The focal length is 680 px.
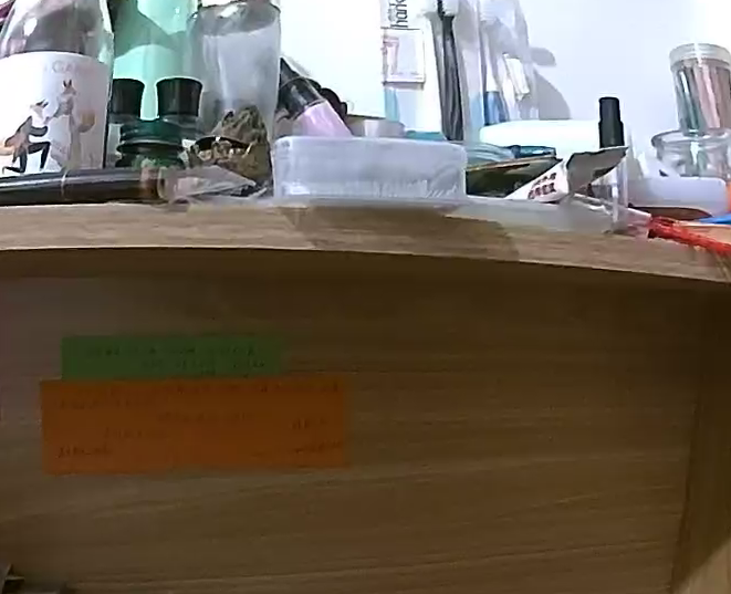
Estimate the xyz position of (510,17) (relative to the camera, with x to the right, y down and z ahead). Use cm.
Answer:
(10.7, -20.9, 46.3)

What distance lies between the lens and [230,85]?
33.4 centimetres

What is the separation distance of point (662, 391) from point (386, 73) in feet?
1.12

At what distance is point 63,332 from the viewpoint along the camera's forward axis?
1.334ft

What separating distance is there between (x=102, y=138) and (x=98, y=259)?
0.166ft

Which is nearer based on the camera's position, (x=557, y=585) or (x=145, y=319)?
(x=145, y=319)

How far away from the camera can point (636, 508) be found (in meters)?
0.54

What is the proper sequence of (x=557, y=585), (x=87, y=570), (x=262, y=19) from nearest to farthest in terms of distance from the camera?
1. (x=262, y=19)
2. (x=87, y=570)
3. (x=557, y=585)

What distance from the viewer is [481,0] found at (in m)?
0.45

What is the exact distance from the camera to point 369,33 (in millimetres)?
487

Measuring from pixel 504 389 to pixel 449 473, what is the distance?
0.07 metres

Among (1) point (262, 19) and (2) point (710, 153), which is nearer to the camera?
(1) point (262, 19)

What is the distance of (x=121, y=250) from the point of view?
8.76 inches

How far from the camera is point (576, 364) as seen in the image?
514 mm

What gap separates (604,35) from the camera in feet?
1.80

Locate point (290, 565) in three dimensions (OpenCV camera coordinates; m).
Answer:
(-0.052, 0.188, 0.449)

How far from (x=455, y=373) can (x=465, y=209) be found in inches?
9.70
